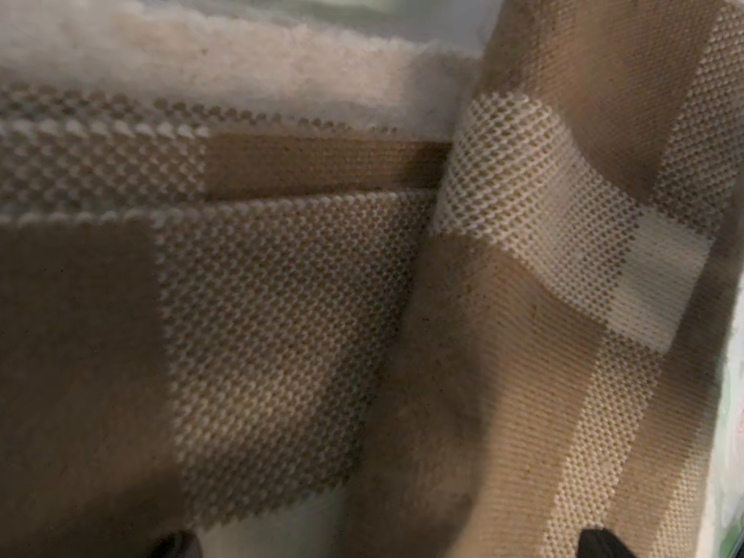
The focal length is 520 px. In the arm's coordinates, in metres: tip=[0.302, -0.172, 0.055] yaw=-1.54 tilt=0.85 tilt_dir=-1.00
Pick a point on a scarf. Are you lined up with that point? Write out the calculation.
Scarf: at (585, 199)
Going straight down, the gripper lands at: (345, 512)
Error right in the picture ~ 0.053 m
Error up in the picture ~ 0.058 m
Picture right, in the arm's axes = (cos(yaw), sin(yaw)) = (cos(-1.54), sin(-1.54)) = (0.031, -1.000)
Picture up, in the arm's axes = (-sin(yaw), cos(yaw)) = (1.000, 0.031)
Move = error right * picture right + error up * picture up = 0.053 * (0.031, -1.000) + 0.058 * (1.000, 0.031) = (0.060, -0.051) m
Target = tip + move = (0.302, -0.172) + (0.060, -0.051) = (0.362, -0.223) m
Length of the move = sqrt(0.060**2 + (-0.051)**2) = 0.079 m
Lined up (within 0.02 m)? 0.079 >= 0.02, so no
